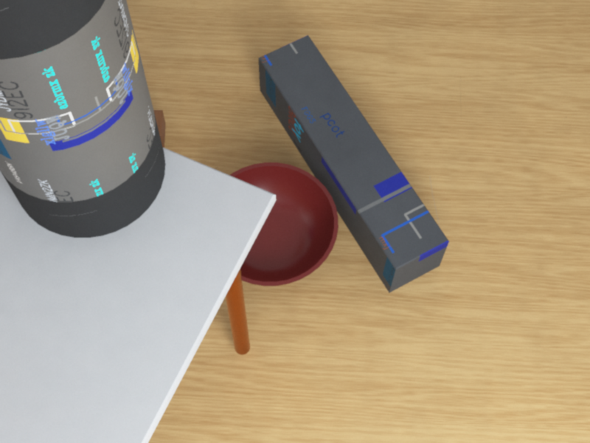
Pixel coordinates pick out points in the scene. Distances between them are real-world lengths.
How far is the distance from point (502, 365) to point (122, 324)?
1.021 ft

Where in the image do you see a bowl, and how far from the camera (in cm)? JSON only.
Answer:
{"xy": [289, 225], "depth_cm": 68.2}

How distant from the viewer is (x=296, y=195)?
0.684 meters

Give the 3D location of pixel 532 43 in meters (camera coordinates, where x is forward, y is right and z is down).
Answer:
(0.756, 0.193, -0.144)

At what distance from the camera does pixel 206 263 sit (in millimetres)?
446

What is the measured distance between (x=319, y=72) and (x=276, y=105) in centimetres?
4.5

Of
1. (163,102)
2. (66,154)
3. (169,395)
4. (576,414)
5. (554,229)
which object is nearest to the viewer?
(66,154)

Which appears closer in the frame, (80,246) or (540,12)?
(80,246)

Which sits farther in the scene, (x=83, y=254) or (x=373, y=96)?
(x=373, y=96)

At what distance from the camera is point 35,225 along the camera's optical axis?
454mm

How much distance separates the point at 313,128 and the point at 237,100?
0.090 metres

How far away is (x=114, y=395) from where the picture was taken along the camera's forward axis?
41.9 cm

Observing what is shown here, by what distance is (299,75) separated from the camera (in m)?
0.687

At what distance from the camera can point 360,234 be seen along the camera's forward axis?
2.173 feet

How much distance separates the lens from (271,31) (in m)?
0.760

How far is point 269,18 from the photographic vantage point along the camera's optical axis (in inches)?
30.13

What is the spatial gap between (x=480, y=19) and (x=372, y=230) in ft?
0.783

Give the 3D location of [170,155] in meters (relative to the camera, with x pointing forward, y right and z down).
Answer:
(0.471, -0.063, -0.033)
